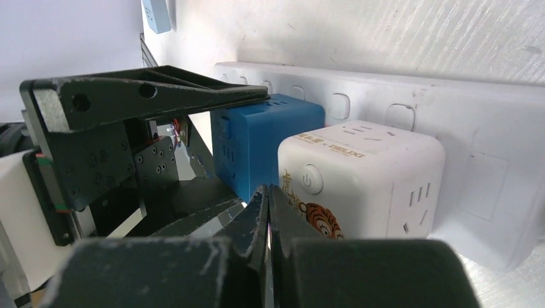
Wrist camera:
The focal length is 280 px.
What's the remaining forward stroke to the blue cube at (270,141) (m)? 0.032 metres
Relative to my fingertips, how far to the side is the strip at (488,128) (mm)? 89 millimetres right
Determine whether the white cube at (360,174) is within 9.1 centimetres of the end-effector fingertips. yes
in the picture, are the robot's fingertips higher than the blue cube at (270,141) no
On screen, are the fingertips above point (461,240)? yes
